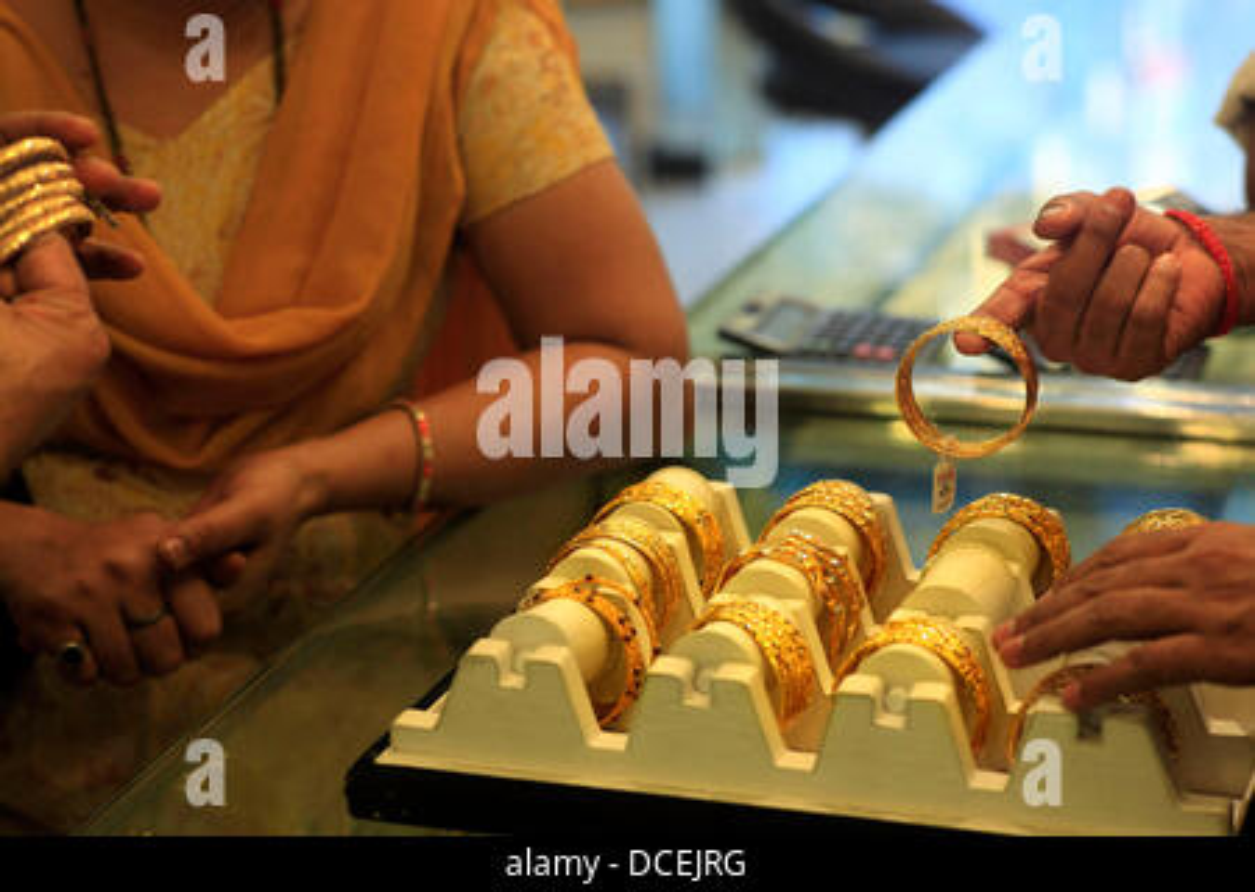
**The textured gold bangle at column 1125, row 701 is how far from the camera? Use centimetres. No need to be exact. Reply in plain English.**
The textured gold bangle at column 1125, row 701 sits 99 centimetres from the camera.

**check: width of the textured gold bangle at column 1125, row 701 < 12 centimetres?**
yes

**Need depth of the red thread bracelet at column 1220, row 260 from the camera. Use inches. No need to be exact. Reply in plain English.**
In this image, the depth of the red thread bracelet at column 1220, row 260 is roughly 47 inches.

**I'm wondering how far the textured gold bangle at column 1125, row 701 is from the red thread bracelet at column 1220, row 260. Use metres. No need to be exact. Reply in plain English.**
The direct distance between the red thread bracelet at column 1220, row 260 and the textured gold bangle at column 1125, row 701 works out to 0.27 metres.

